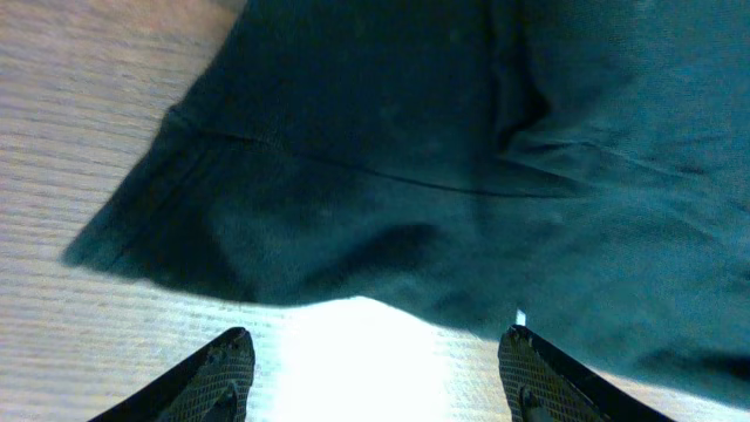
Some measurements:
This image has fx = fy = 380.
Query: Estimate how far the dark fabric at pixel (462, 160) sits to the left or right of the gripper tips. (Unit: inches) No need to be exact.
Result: 1 in right
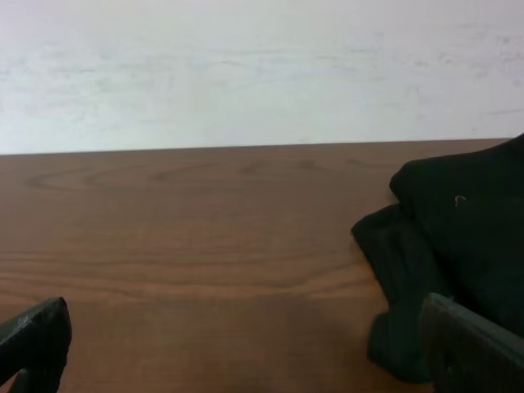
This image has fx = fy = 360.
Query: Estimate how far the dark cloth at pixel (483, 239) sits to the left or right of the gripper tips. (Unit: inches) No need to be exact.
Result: 8 in right
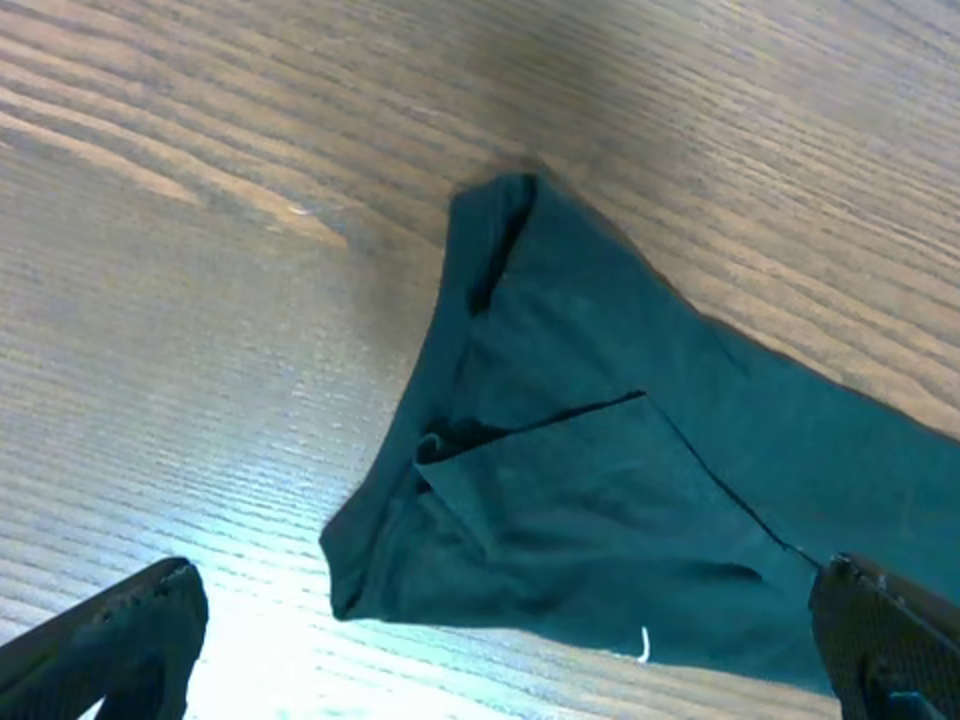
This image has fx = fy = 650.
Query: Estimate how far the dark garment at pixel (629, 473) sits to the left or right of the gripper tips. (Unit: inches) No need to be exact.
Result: 2 in right
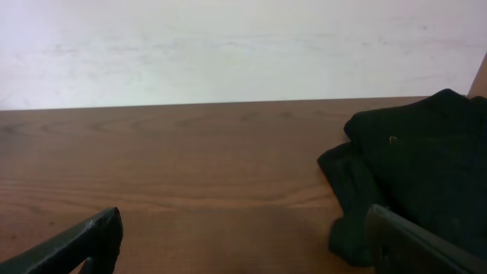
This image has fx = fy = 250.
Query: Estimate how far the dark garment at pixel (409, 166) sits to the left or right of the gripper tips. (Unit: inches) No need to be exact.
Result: 8 in right
